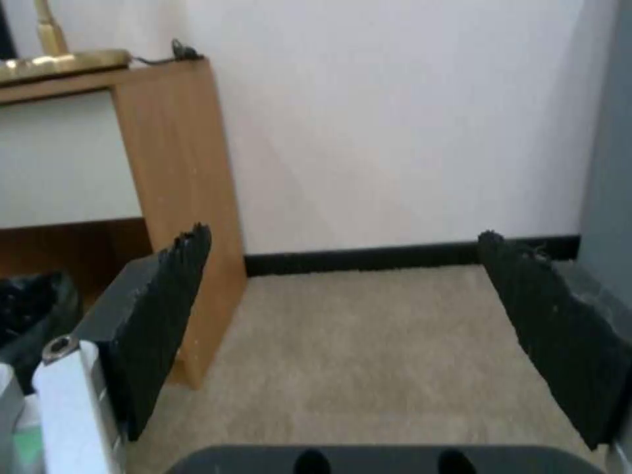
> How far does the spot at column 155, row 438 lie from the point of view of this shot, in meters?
0.545
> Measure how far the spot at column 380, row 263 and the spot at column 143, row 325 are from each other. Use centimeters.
79.0
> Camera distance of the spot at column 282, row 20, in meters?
0.685
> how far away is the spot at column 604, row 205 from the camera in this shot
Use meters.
0.641
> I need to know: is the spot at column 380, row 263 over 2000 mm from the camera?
No
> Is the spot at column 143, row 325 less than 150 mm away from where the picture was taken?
Yes
